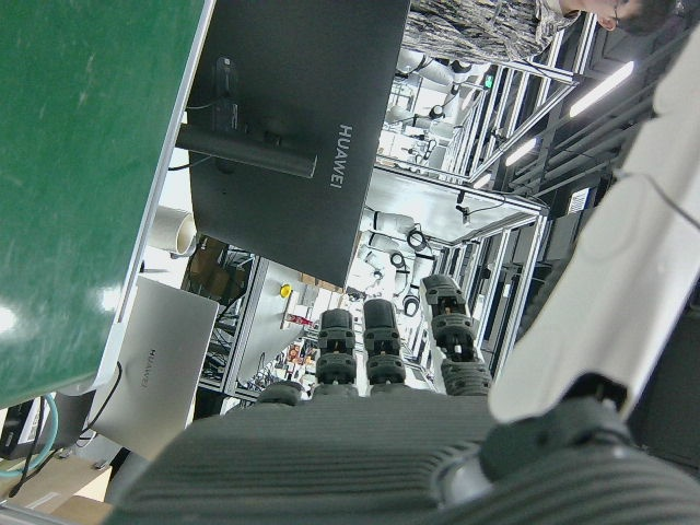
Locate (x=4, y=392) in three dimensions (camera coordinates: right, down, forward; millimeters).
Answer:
(-181, 66, 263)

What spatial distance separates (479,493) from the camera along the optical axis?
0.272 feet

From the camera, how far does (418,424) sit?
10.7 centimetres

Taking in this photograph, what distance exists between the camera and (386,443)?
0.332 feet

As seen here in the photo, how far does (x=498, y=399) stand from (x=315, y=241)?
2.632 ft

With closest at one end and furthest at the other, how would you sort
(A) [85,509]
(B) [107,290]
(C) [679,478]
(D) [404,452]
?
(C) [679,478] → (D) [404,452] → (B) [107,290] → (A) [85,509]

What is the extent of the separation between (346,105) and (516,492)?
0.701m

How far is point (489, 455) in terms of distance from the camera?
8.7 centimetres

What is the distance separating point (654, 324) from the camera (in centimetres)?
8.0

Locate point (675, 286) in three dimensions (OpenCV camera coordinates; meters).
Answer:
(0.051, 0.003, 0.080)

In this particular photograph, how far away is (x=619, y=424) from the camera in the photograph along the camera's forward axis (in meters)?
0.076

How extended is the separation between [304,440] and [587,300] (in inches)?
2.36

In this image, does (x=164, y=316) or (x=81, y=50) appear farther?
(x=164, y=316)

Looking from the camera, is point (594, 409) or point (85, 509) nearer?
point (594, 409)

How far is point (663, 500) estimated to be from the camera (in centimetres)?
7.1

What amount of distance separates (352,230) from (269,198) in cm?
15.2

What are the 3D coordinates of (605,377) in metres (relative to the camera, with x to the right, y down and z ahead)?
(0.041, 0.018, 0.081)

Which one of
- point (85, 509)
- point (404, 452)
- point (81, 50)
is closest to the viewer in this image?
point (404, 452)

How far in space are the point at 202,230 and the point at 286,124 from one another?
316 mm

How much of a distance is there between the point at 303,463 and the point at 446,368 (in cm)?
10.5

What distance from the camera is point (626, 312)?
8.0cm

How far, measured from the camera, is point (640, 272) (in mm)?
79

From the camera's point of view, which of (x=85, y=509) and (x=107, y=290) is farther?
(x=85, y=509)
